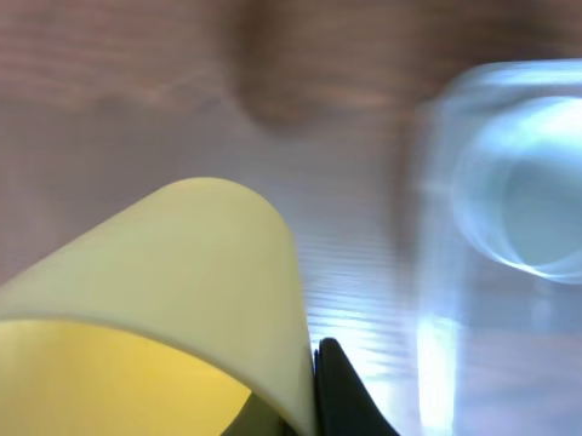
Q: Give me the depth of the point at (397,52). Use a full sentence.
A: The point at (397,52) appears at a camera distance of 9.2 in.
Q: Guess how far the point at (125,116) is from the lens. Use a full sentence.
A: The distance from the camera to the point at (125,116) comes out to 9.9 in.
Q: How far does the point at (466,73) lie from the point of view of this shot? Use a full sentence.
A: Relative to the camera, the point at (466,73) sits at a depth of 9.2 in.
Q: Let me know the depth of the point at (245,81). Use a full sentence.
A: From where the picture was taken, the point at (245,81) is about 9.5 in away.
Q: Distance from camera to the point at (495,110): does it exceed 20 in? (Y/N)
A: N
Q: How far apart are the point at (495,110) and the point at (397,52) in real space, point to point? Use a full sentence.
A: A straight line from the point at (495,110) to the point at (397,52) would be 2.8 in long.
